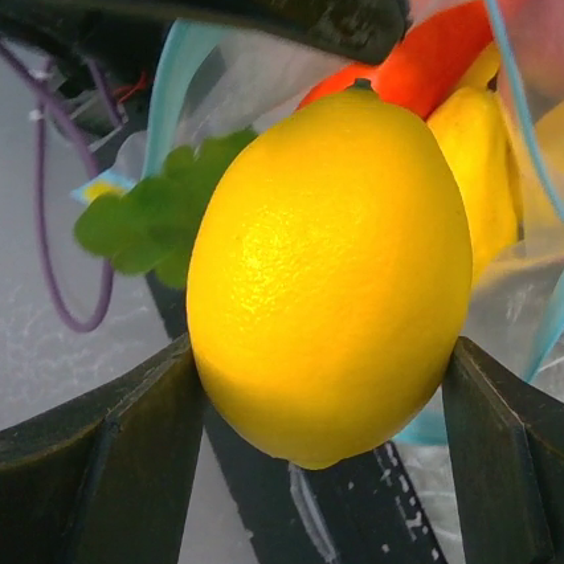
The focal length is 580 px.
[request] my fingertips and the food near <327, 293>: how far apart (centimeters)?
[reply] 4.4 centimeters.
